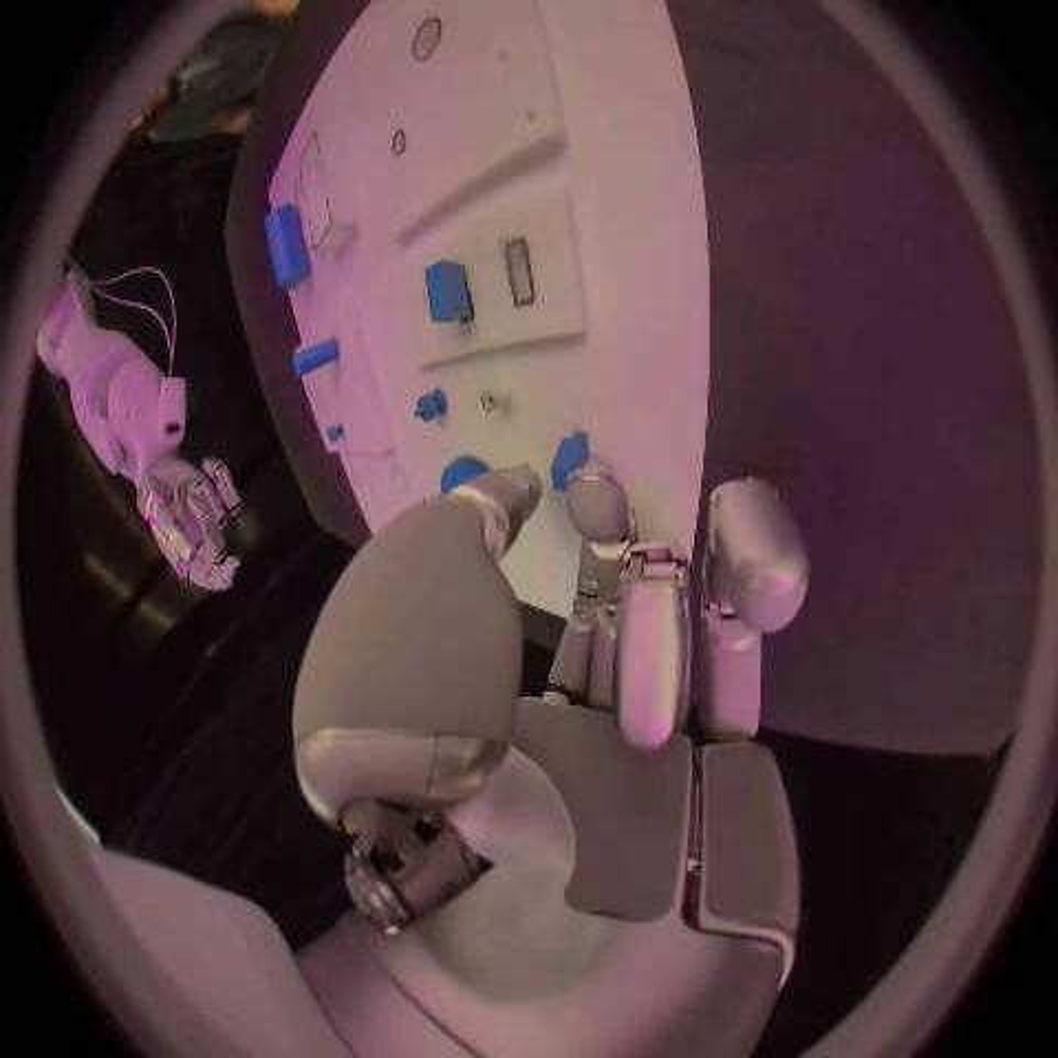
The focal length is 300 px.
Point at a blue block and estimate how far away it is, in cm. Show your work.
Pixel: (446, 281)
Opposite edges: (443, 260), (453, 321)
Size in the image = √((453 - 443)² + (321 - 260)²) = 62 px
Actual size ≈ 2.5 cm
Distance from the camera = focal length · actual size / size in the image = 300 · 2.5 / 62 = 12.1 cm
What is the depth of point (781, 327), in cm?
7.8
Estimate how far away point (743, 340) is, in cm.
8.9
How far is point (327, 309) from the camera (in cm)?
20.2
